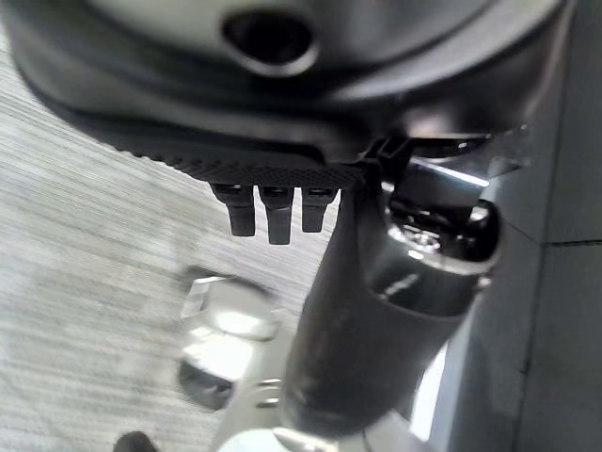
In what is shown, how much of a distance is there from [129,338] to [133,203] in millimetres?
264

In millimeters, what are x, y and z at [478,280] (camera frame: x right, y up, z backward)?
(36, -10, -62)

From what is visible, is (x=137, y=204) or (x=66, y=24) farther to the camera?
(x=137, y=204)

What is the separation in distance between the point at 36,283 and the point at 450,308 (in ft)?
2.266

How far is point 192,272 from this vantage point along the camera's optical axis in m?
0.607

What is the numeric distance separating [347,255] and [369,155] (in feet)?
0.088

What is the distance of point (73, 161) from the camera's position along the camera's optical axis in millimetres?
544

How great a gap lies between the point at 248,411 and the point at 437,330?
20.2 centimetres

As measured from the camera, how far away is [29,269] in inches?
19.81

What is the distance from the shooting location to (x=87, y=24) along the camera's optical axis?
0.138 ft

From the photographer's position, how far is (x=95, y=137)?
2.38 inches

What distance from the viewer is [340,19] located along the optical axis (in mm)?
40

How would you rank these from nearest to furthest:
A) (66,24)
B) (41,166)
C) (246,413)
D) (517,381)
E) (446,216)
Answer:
(66,24) → (446,216) → (246,413) → (41,166) → (517,381)

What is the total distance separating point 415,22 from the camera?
0.130 ft

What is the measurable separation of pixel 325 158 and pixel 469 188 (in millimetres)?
32

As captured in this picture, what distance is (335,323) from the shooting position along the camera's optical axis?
8.8 centimetres

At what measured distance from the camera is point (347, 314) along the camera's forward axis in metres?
0.083

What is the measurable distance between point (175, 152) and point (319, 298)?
0.197 feet

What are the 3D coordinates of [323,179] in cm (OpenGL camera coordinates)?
(0.2, 1.6, -7.9)

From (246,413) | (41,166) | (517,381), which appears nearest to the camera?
(246,413)

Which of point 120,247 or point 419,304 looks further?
point 120,247

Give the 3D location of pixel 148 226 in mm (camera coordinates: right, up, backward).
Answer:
(-340, 20, -582)
